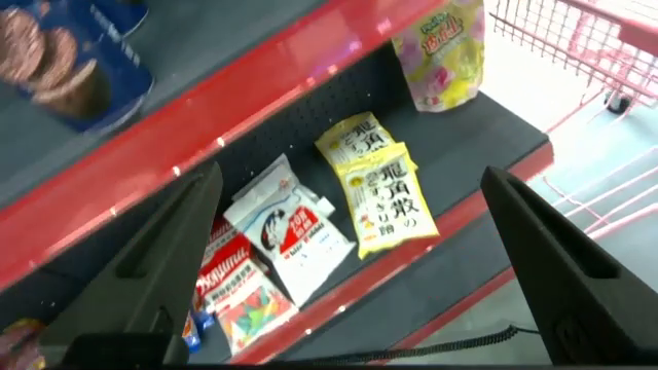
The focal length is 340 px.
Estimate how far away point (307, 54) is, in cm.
22.5
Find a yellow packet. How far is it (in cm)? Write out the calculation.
Position in the image: (392, 216)
Opposite edges: (351, 209), (419, 188)
Apparent size = √((419 − 351)² + (209 − 188)²) = 71 px
Real size ≈ 12.1 cm
Distance = focal length × real size ÷ apparent size = 340 × 12.1 ÷ 71 = 57.9 cm
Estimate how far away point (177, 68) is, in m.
0.23
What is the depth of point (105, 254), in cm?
65.6
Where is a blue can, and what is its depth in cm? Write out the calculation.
Position in the image: (87, 82)
Opposite edges: (37, 103), (98, 23)
Apparent size = √((98 − 37)² + (103 − 23)²) = 101 px
Real size ≈ 5.8 cm
Distance = focal length × real size ÷ apparent size = 340 × 5.8 ÷ 101 = 19.5 cm
